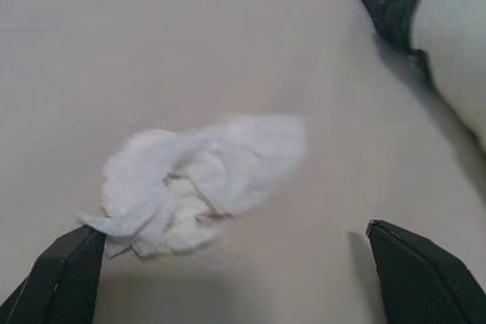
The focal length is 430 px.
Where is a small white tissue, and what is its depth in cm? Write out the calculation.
Pixel: (173, 189)
Endpoints: (103, 201), (293, 170)
Span in pixels = √((293 - 103)² + (201 - 170)²) = 193 px
Physical span ≈ 5.2 cm
Distance from the camera = focal length · physical span / span in pixels = 430 · 5.2 / 193 = 11.6 cm
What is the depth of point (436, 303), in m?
0.076
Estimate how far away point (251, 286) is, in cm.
9.9
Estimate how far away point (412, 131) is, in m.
0.134
